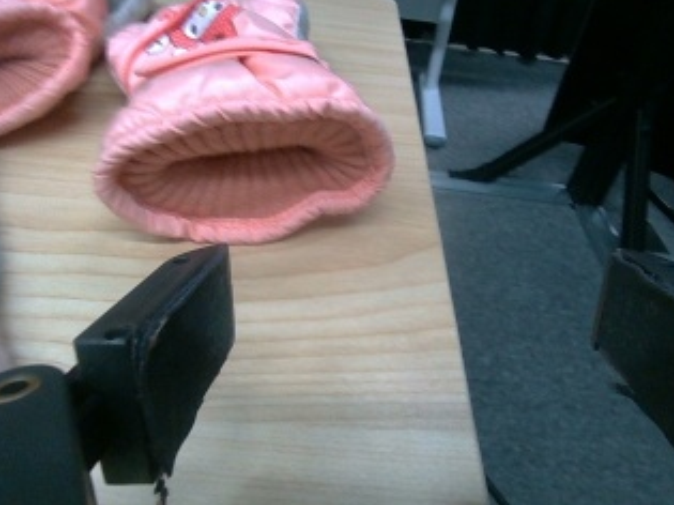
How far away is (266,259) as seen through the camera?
0.169 metres

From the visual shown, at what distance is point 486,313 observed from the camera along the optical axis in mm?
936

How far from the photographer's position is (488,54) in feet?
6.626

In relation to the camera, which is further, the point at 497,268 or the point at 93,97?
the point at 497,268

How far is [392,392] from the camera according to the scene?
0.443ft

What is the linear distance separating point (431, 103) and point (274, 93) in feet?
4.920

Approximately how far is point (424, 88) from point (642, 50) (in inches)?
29.35

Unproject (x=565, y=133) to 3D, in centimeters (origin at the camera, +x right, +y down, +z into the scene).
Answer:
(58.3, -30.3, 114.2)

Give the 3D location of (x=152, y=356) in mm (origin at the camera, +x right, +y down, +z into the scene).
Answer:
(-25, 14, 65)

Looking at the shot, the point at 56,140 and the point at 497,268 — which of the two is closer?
the point at 56,140

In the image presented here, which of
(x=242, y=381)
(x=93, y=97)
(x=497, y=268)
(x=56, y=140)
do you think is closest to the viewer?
(x=242, y=381)

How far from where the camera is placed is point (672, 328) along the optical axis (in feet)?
0.230

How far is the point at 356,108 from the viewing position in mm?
146

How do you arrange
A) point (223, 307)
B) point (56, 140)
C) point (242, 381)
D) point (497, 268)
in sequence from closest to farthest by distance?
point (223, 307) < point (242, 381) < point (56, 140) < point (497, 268)

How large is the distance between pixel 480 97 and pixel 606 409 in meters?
1.227

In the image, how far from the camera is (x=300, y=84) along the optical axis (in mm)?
148

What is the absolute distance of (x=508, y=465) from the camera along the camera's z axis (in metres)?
0.717

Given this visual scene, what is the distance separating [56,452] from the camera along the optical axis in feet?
0.167

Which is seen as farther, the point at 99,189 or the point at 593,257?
the point at 593,257

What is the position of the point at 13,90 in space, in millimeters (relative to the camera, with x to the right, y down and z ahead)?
(-132, -66, 197)

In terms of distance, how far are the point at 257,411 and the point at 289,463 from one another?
1.7cm

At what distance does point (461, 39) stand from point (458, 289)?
4.752 feet

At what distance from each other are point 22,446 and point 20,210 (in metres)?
0.156
